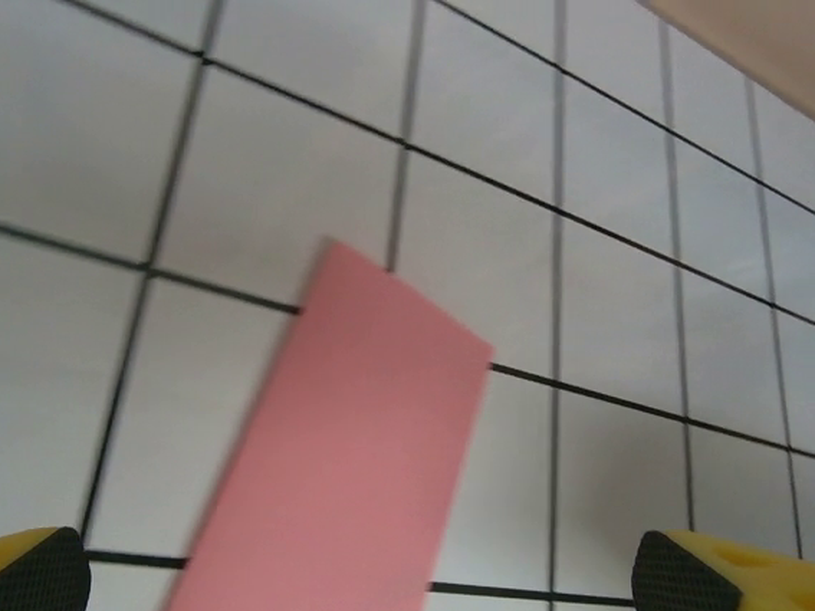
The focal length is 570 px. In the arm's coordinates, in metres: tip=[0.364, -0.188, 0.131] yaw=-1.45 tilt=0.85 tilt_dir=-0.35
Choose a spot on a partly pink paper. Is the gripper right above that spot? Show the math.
Partly pink paper: at (299, 595)
Where the gripper would land: (196, 530)
Offset right in the picture ≈ 0.040 m
Offset up in the picture ≈ -0.023 m
Picture right, in the arm's axes = (cos(yaw), sin(yaw)) = (cos(-1.45), sin(-1.45)) = (0.121, -0.993)
Picture up, in the arm's axes = (-sin(yaw), cos(yaw)) = (0.993, 0.121)
Move = offset right * picture right + offset up * picture up = 0.040 * (0.121, -0.993) + (-0.023) * (0.993, 0.121) = (-0.018, -0.043) m
Goal = tip + move = (0.364, -0.188) + (-0.018, -0.043) = (0.346, -0.231) m
Distance to move = sqrt((-0.018)^2 + (-0.043)^2) = 0.047 m
Lined up (within 0.02 m)? 0.047 >= 0.02, so no
